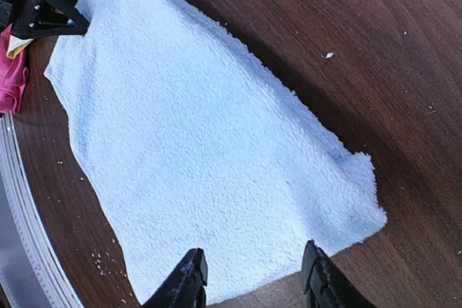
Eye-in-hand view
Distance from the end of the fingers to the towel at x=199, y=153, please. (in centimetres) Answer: 8.9
